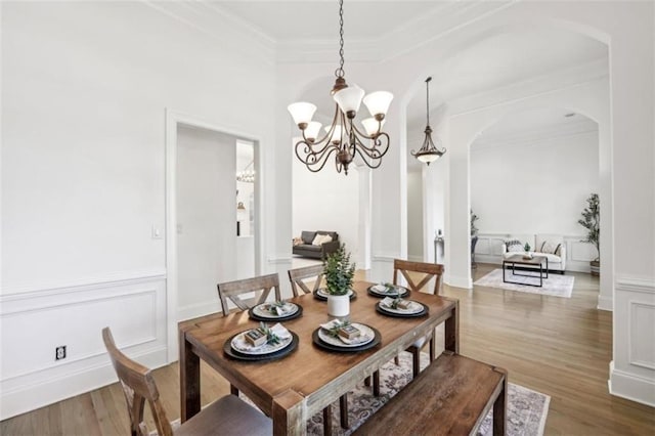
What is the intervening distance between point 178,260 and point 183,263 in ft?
0.24

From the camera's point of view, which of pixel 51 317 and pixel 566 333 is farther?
pixel 566 333

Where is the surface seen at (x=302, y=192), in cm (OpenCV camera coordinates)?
(-85, -85, 972)

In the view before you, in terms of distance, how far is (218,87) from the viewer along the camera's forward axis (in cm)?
298

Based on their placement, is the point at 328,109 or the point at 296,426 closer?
the point at 296,426

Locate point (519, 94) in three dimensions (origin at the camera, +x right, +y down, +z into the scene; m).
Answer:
(3.06, -1.97, 4.55)

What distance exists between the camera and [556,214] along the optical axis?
682cm

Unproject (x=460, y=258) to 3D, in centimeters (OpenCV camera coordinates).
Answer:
(247, 75, 532)

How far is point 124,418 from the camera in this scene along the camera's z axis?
76.0 inches

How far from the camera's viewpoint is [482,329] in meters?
3.43

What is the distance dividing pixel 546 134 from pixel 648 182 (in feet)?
19.3

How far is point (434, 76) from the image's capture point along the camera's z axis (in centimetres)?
423

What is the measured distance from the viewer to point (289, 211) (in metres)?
3.52

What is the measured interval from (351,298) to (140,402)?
53.5 inches

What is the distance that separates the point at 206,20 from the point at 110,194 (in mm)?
1927

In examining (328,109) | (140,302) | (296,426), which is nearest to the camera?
(296,426)

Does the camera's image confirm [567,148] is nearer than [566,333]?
No

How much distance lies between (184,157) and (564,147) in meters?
8.01

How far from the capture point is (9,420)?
1905mm

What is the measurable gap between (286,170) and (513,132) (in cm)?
622

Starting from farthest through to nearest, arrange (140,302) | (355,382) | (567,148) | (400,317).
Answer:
(567,148) > (140,302) > (400,317) > (355,382)

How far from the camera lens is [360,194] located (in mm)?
7430

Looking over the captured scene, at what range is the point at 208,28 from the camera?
2.87 metres
